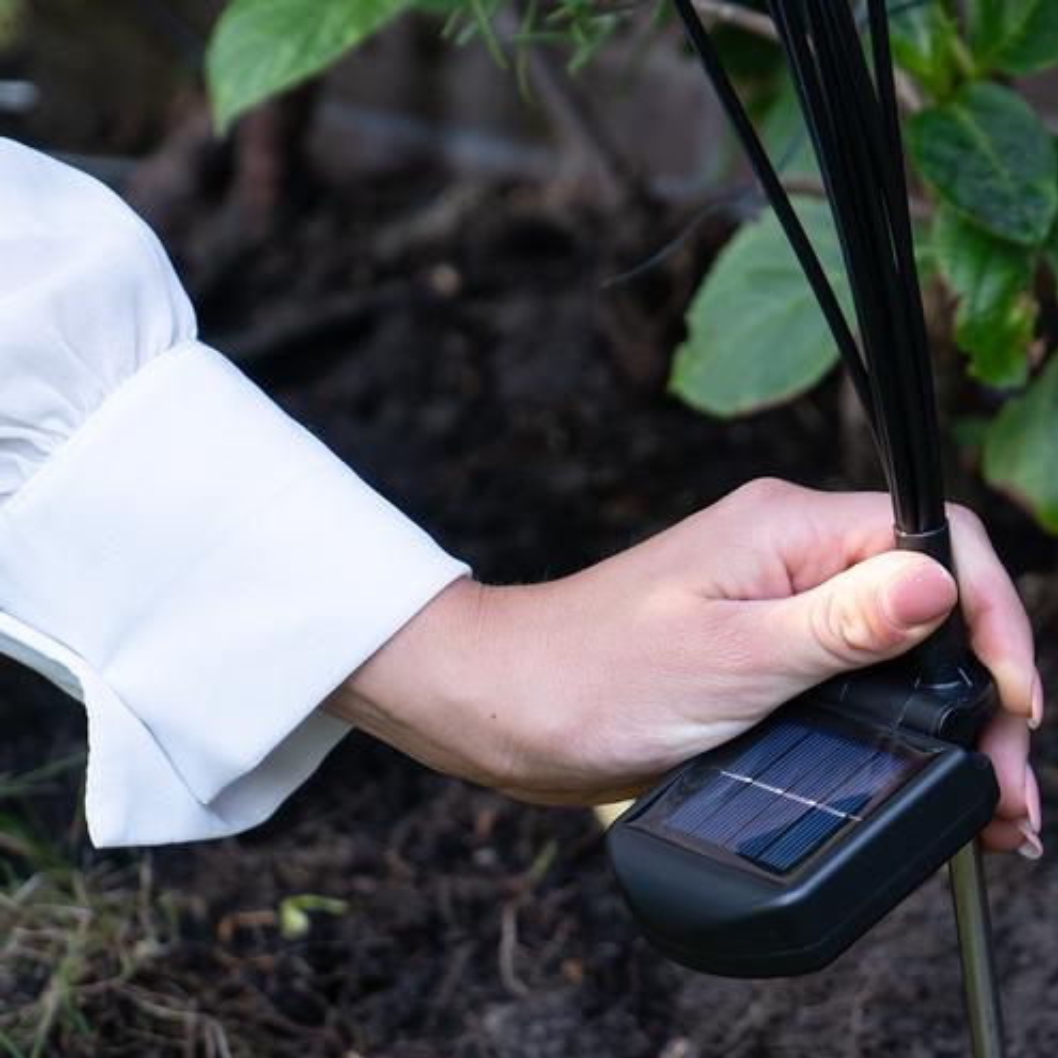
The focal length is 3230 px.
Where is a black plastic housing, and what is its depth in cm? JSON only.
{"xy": [813, 885], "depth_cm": 70.9}
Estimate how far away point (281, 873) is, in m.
1.090
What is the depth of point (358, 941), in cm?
106.1
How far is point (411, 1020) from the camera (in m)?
1.038
